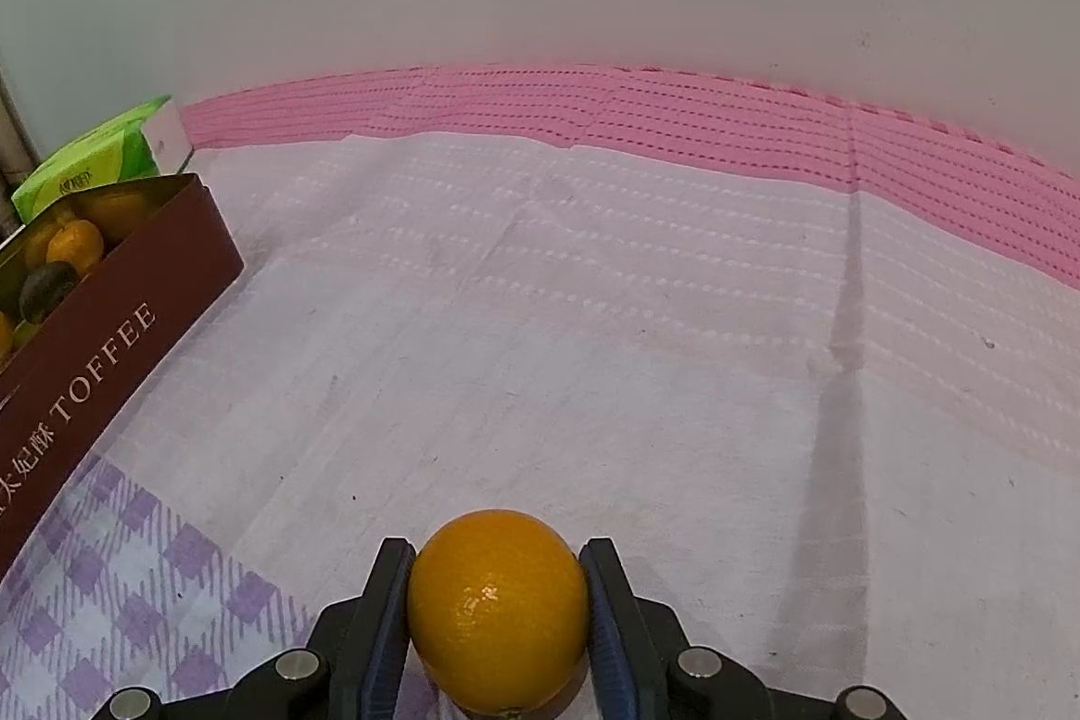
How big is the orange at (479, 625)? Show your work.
Actual size ~ 3.4 cm
Endpoints: (425, 664), (575, 557)
Size in the image = sqrt((575 - 425)**2 + (664 - 557)**2) = 184 px
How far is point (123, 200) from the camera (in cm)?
25.1
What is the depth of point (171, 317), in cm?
21.0
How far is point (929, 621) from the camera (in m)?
0.100
